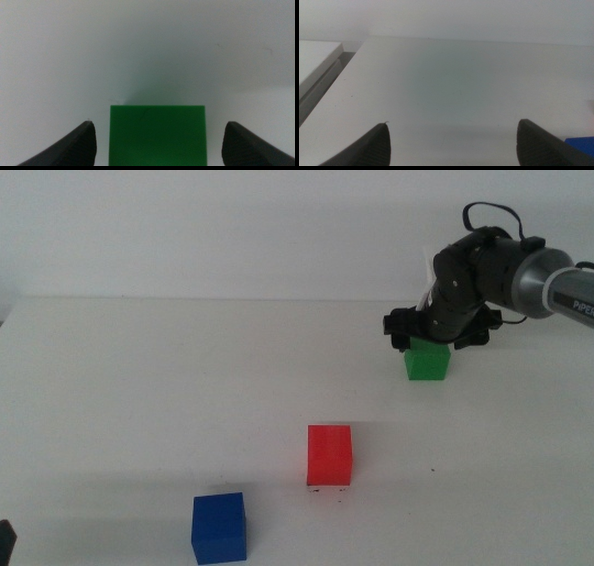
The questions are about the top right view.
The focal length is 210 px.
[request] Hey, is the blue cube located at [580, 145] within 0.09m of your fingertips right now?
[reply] no
